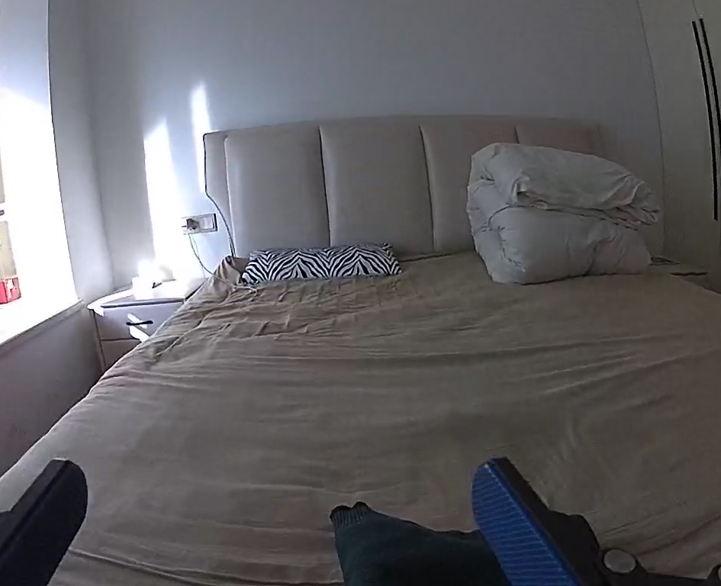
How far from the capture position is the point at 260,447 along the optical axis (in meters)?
0.599

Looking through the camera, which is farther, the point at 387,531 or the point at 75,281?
the point at 75,281

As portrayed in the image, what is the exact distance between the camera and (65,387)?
5.435ft

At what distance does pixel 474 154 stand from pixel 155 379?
4.951 feet

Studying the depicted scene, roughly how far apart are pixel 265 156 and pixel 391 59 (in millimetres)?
742

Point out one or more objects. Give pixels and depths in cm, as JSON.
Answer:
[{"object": "headboard", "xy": [400, 193], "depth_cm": 200.4}]

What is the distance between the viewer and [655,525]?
15.67 inches

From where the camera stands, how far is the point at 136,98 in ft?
6.613

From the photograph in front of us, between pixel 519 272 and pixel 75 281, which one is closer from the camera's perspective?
pixel 519 272

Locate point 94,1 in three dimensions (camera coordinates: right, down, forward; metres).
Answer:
(-1.320, -1.602, 1.854)

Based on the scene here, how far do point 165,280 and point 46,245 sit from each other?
0.621 m

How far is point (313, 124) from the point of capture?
2.029 meters

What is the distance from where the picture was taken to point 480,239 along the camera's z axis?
184.0 centimetres

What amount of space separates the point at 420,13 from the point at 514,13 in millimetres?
479

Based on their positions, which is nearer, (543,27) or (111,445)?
(111,445)

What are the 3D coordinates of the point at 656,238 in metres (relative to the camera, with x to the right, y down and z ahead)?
(1.532, -0.293, 2.049)

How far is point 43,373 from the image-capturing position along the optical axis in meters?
1.523

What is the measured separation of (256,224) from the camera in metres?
2.032
